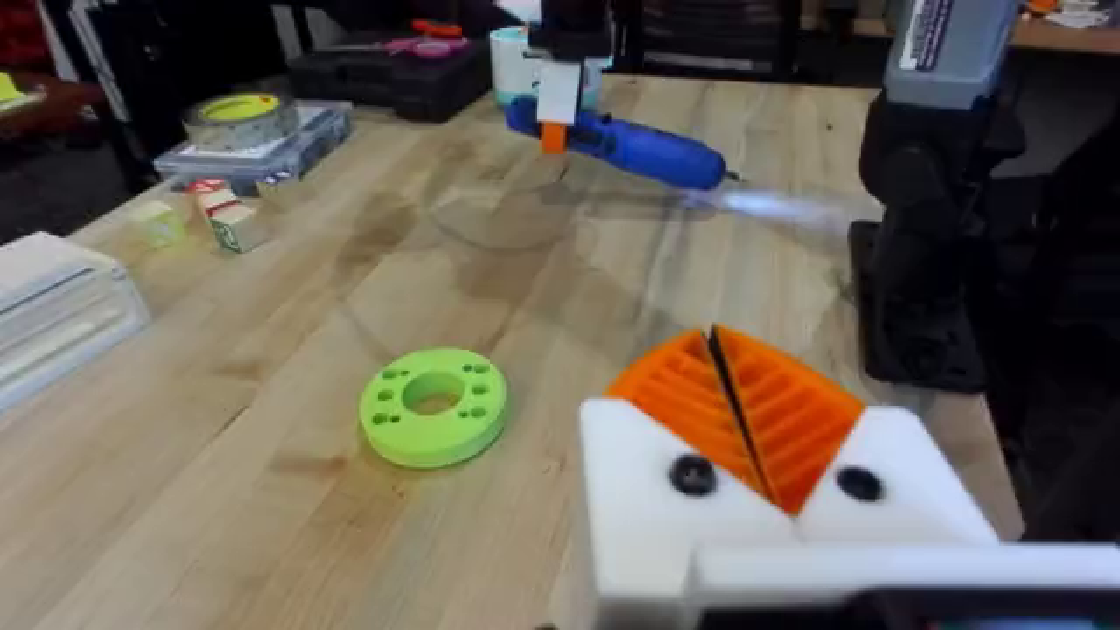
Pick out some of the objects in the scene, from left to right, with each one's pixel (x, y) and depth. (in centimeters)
- white plastic box: [63, 303], 44.6 cm
- wooden block: [158, 223], 56.4 cm
- wooden block: [209, 195], 58.4 cm
- wooden block: [237, 226], 54.7 cm
- tape roll: [238, 121], 64.9 cm
- wooden block: [277, 191], 60.5 cm
- clear plastic box: [322, 125], 71.6 cm
- black case: [417, 88], 76.6 cm
- green plastic disc: [433, 408], 39.5 cm
- white container: [515, 74], 76.7 cm
- black chair: [716, 39], 170.4 cm

